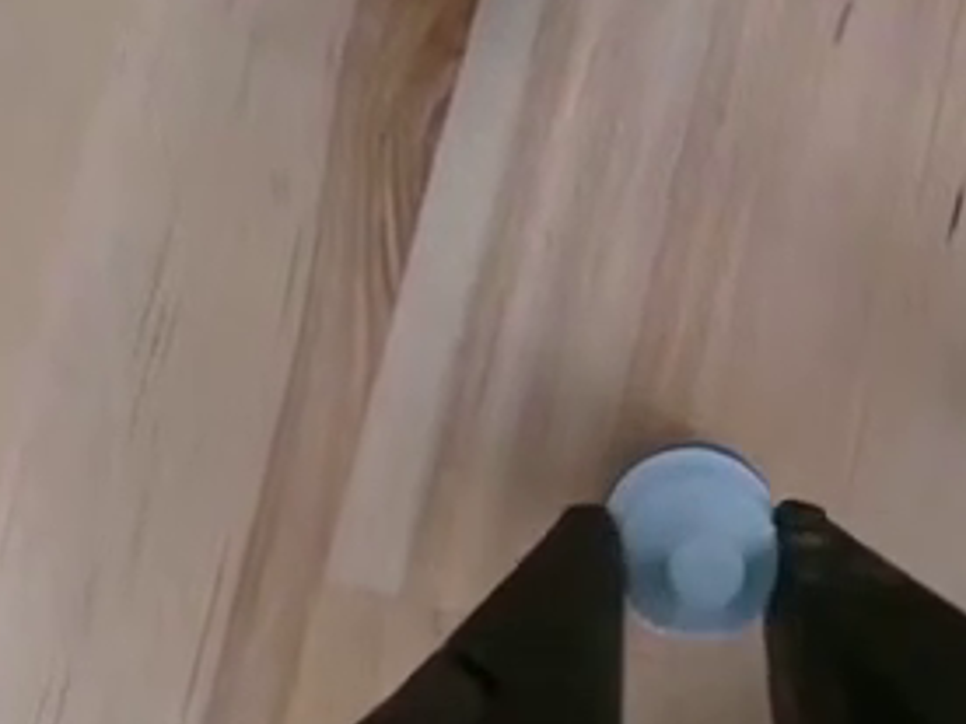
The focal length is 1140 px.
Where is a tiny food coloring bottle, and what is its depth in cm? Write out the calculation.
Position in the image: (687, 536)
Edges: (677, 450), (718, 634)
Span in pixels = sqrt((718 - 677)^2 + (634 - 450)^2) = 189 px
True span ≈ 1.6 cm
Distance = focal length * true span / span in pixels = 1140 * 1.6 / 189 = 9.7 cm
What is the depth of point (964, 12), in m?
0.140
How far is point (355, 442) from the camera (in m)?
0.139
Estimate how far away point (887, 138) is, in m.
0.139
